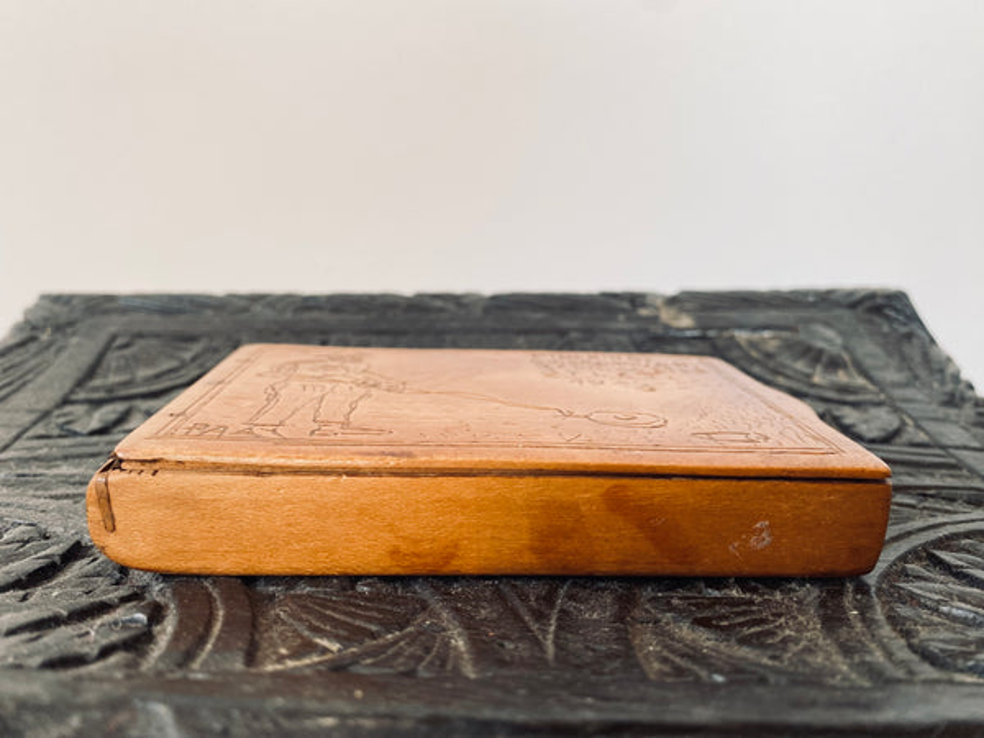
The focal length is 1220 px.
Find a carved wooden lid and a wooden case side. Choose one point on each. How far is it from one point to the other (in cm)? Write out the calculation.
Carved wooden lid: at (491, 417), depth ≈ 20.7 cm
Wooden case side: at (489, 522), depth ≈ 18.9 cm
Difference across the image ≈ 1.6 cm
Depth difference = 20.7 − 18.9 = 1.8 cm
Straight-line distance = √(difference across the image² + depth difference²) = √(1.6² + 1.8²) = 2.4 cm
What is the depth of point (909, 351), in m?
0.290
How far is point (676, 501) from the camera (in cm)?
18.9
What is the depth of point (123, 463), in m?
0.186
